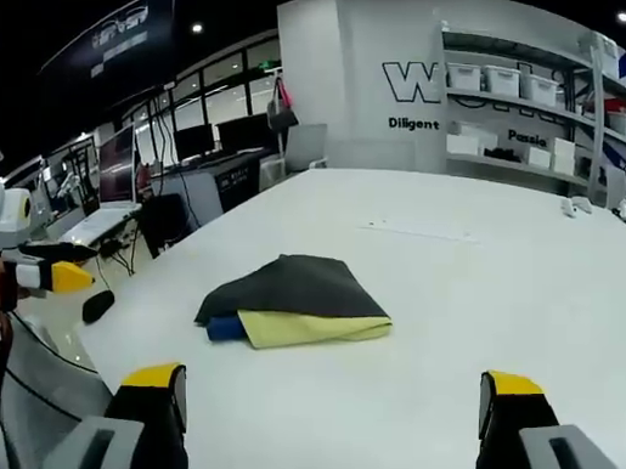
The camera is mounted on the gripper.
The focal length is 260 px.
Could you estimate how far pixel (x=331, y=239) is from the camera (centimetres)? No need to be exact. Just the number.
55
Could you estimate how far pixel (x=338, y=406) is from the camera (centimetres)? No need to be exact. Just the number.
22
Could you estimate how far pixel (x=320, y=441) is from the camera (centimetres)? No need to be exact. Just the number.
18
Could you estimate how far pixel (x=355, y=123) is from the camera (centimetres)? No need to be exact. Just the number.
257
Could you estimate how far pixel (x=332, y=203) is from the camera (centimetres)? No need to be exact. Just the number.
76
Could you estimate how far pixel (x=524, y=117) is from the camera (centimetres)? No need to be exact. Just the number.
174
